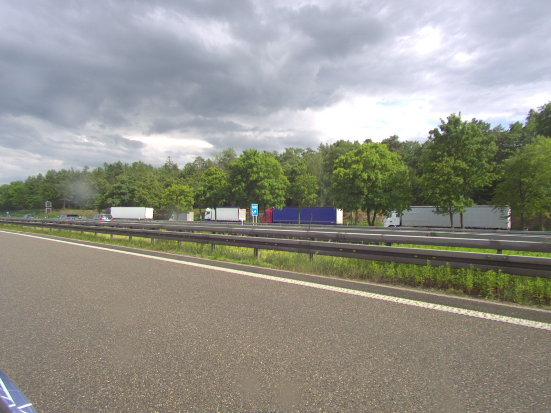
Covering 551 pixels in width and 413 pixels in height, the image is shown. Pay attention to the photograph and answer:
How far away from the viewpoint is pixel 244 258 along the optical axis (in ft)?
31.6

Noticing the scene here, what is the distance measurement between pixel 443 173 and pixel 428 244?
30724 millimetres

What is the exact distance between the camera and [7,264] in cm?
975

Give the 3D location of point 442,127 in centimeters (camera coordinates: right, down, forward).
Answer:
(1647, -759, 3416)

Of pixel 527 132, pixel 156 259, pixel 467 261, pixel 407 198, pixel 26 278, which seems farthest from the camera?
pixel 527 132

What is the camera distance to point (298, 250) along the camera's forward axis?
28.0 ft

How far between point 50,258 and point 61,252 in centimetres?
168

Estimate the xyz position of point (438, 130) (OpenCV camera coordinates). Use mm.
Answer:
(16563, -7552, 35295)

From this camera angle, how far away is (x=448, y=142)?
111 ft

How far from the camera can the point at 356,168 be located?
36.6 meters

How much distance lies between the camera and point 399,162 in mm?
40222

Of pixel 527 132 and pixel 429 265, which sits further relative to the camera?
pixel 527 132

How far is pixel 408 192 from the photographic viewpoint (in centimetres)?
3836

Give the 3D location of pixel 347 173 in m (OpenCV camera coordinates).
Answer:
(7.73, -3.40, 37.16)

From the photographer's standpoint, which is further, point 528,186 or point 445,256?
point 528,186

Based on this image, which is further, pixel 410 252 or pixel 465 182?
pixel 465 182

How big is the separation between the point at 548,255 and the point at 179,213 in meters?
65.2

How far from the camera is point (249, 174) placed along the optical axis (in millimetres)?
48771

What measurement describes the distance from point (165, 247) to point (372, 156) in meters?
29.1

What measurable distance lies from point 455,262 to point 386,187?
32.4 m

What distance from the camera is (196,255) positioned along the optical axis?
35.7 feet

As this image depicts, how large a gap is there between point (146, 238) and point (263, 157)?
37527 mm

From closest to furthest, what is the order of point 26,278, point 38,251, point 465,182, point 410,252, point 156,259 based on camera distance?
point 410,252 < point 26,278 < point 156,259 < point 38,251 < point 465,182
